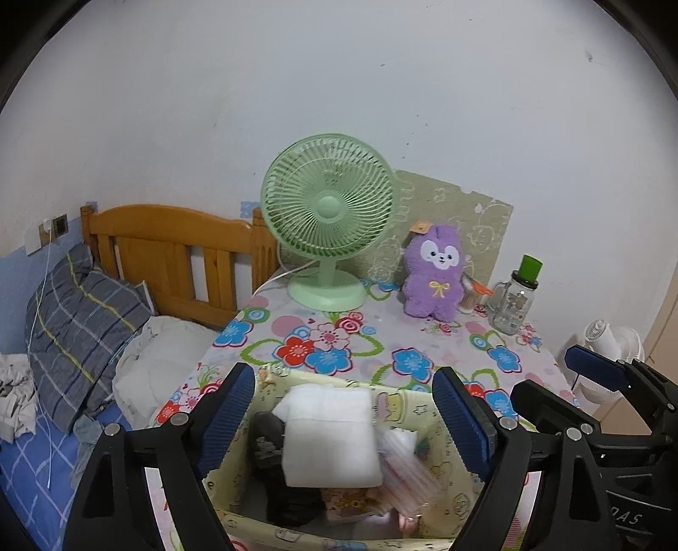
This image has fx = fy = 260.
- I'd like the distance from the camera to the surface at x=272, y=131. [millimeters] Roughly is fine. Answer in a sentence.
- I'd say 519 millimetres.
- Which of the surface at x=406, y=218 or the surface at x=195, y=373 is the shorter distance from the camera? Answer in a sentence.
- I'd say the surface at x=195, y=373.
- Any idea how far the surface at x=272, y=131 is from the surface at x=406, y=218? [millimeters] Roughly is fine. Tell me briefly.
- Roughly 388 millimetres.
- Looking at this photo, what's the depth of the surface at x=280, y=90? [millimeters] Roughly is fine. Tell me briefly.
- About 468 millimetres.
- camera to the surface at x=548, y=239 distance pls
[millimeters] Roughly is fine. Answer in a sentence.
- The depth is 539 millimetres.
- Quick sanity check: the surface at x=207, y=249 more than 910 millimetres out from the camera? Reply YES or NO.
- NO.
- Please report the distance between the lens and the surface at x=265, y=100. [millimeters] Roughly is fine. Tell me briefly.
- Close to 482 millimetres.
